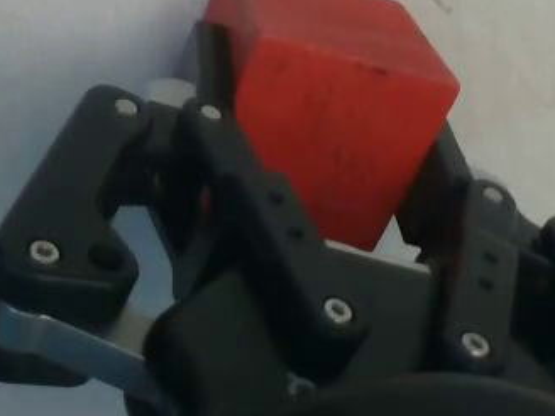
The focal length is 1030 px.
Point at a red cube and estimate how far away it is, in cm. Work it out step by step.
Location: (327, 117)
Edge pixels: (198, 38), (427, 153)
Span in the image = sqrt((427 - 198)**2 + (153 - 38)**2) = 256 px
Physical span ~ 5.8 cm
Distance from the camera = focal length * physical span / span in the image = 1030 * 5.8 / 256 = 23.3 cm
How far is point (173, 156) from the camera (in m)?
0.20
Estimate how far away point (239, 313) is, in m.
0.15
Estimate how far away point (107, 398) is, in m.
0.34
